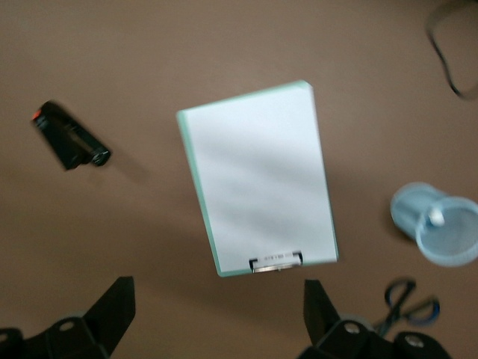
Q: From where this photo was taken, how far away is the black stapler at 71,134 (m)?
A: Approximately 0.479 meters.
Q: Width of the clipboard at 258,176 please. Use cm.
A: 22.2 centimeters or so.
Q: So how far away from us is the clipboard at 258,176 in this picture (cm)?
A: It's 49.4 centimeters away.
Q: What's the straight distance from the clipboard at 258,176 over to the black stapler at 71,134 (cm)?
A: That's roughly 32.2 centimeters.
